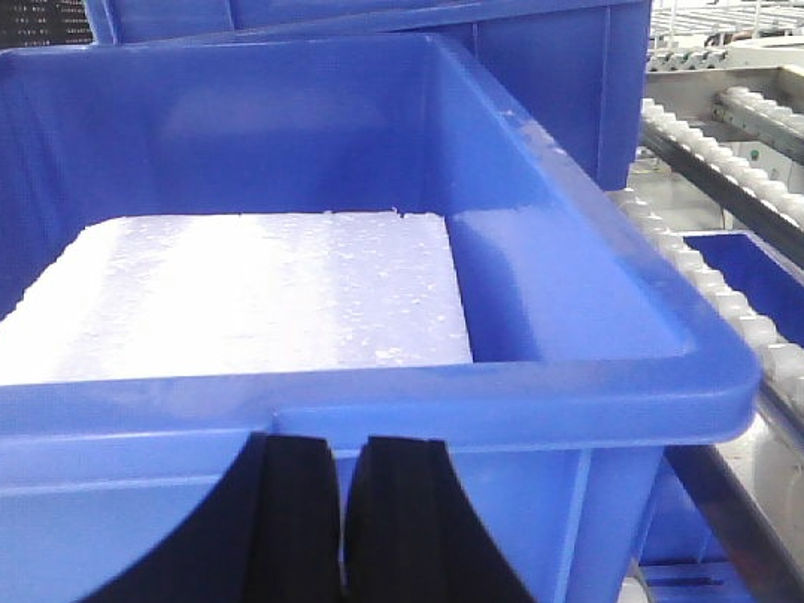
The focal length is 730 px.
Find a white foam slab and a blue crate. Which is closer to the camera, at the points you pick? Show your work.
White foam slab: pixel (252, 299), depth ≈ 39.7 cm
Blue crate: pixel (312, 405), depth ≈ 15.3 cm
Compare the depths: 15.3 < 39.7
Answer: blue crate
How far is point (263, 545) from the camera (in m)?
0.090
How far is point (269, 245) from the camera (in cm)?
46.8
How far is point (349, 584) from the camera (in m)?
0.087
